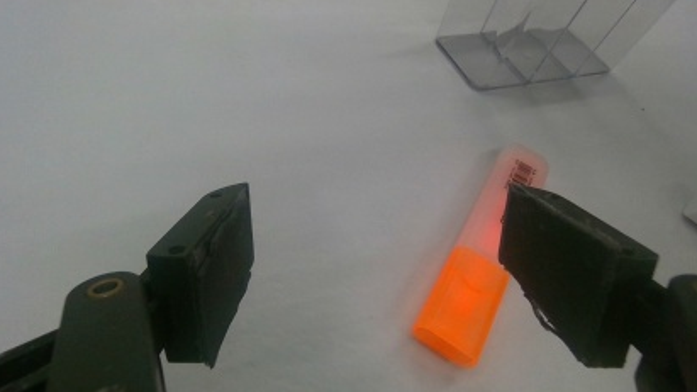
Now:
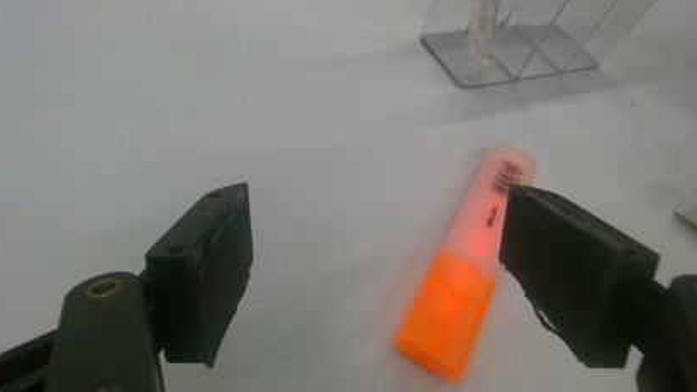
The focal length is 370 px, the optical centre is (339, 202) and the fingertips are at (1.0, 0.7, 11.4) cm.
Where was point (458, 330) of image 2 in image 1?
[473, 319]
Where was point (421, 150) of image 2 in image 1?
[436, 149]
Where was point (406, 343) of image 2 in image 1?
[423, 331]
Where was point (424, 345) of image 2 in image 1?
[441, 333]
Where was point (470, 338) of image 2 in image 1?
[485, 327]
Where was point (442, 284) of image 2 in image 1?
[458, 276]
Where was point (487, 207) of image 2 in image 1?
[501, 205]
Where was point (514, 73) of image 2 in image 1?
[527, 77]
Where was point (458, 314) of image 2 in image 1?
[473, 304]
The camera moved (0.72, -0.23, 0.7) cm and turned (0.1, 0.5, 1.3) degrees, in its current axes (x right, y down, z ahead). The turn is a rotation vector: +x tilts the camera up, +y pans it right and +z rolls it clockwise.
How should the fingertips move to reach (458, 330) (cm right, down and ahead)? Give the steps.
Match in image 1: (473, 319)
Lens distortion: small
Without the rotation = (473, 319) rotated by (-0.1, -0.5, -1.3) degrees = (472, 316)
Parallax in x = 472 - 458 = 14 px
Pixels from centre = 472 - 339 = 133 px
Depth = (focal length × move right - pixels from centre × move ahead) / parallax = (370 × 0.72 - 133 × 0.7) / 14 = (266.4 - 93.1) / 14 = 173.3 / 14 = 12.4 cm
Right of the camera = (x - centre x) × depth / focal length = (458 - 339) × 12.4 / 370 = 4.0 cm
Down from the camera = (y - centre y) × depth / focal length = (330 - 202) × 12.4 / 370 = 4.3 cm
Offset = (right, down, depth) - fingertips = (4.0, 4.3, 12.4) - (1.0, 0.7, 11.4) = (3.0, 3.6, 1.0) cm
Between the fingers? no
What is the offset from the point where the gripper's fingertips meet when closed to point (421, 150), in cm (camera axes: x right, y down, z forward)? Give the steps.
Match in image 1: (436, 149)
Lens distortion: small
Without the rotation = (436, 149) rotated by (-0.1, -0.5, -1.3) degrees = (431, 148)
Parallax in x = 431 - 421 = 10 px
Pixels from centre = 431 - 339 = 92 px
Depth = (focal length × move right - pixels from centre × move ahead) / parallax = (370 × 0.72 - 92 × 0.7) / 10 = (266.4 - 64.4) / 10 = 202 / 10 = 20.2 cm
Right of the camera = (x - centre x) × depth / focal length = (421 - 339) × 20.2 / 370 = 4.5 cm
Down from the camera = (y - centre y) × depth / focal length = (150 - 202) × 20.2 / 370 = -2.8 cm
Offset = (right, down, depth) - fingertips = (4.5, -2.8, 20.2) - (1.0, 0.7, 11.4) = (3.5, -3.5, 8.8) cm
Between the fingers? no
